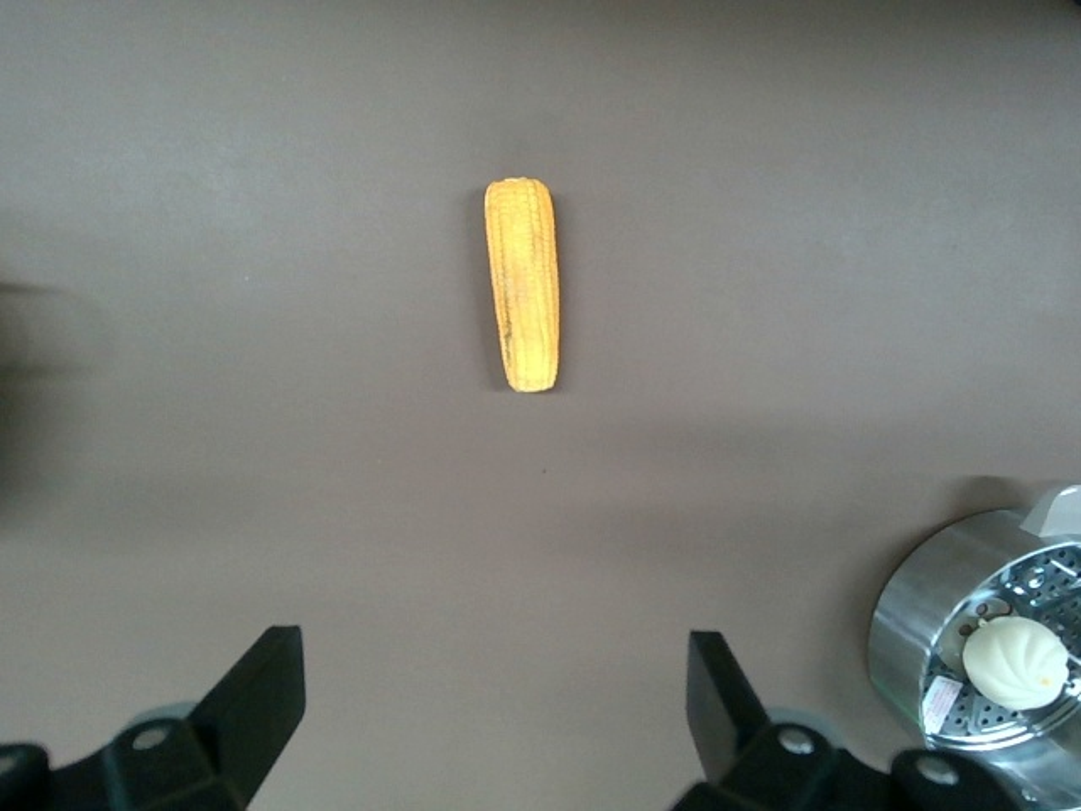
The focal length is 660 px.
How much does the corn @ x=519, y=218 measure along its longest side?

Approximately 15.1 centimetres.

